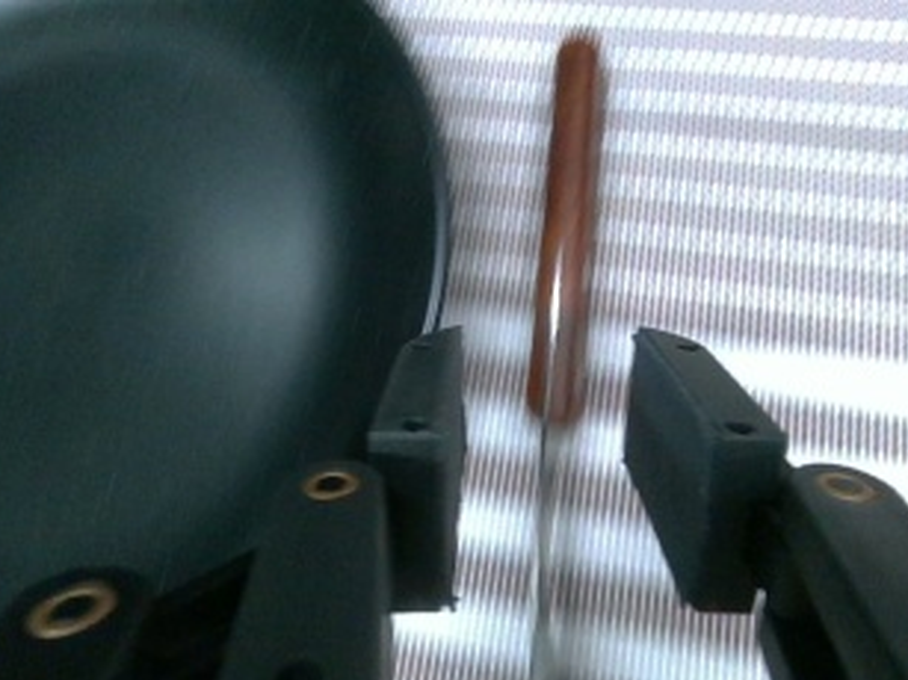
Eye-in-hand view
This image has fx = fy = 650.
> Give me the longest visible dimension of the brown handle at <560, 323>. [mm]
99 millimetres
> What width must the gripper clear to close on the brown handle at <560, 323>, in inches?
0.5 inches
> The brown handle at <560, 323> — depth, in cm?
15.4 centimetres
